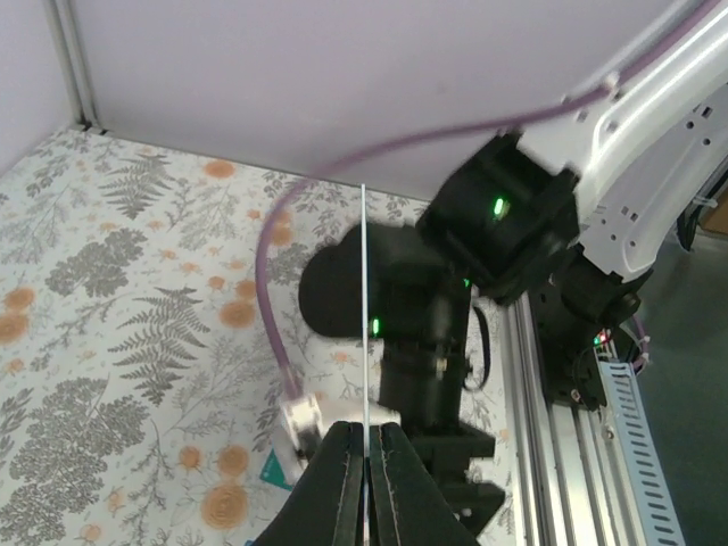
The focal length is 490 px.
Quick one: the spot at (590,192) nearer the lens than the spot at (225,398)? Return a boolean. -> true
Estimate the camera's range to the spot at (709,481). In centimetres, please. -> about 51.5 centimeters
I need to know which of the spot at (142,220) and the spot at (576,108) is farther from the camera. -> the spot at (142,220)
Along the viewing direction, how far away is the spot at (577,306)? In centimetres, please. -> about 54.2 centimeters
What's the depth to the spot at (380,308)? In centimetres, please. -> about 26.6 centimeters
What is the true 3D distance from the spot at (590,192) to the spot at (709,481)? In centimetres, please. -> about 41.6 centimeters
